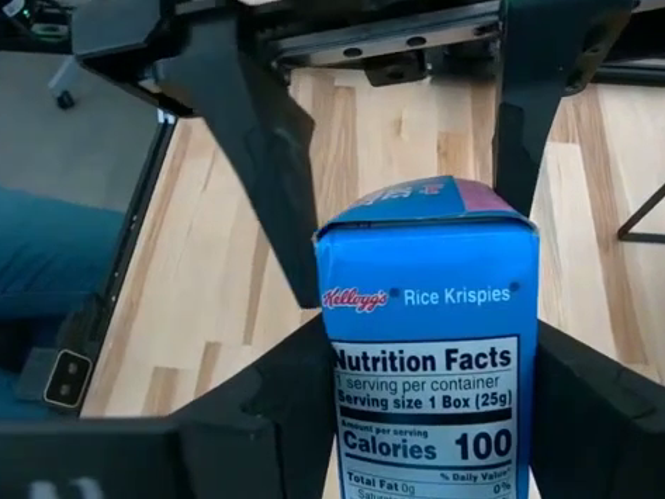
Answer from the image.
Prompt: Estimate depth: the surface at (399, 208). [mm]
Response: Estimated at 92mm.

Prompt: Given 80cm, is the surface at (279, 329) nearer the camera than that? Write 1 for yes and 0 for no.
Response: 1

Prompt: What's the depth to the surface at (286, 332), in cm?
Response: About 45.4cm from the camera.

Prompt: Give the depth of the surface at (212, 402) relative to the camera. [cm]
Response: Approximately 6.4cm.

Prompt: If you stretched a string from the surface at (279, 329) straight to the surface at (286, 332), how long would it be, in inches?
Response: 0.3in

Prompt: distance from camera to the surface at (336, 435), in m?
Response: Estimated at 0.096m.

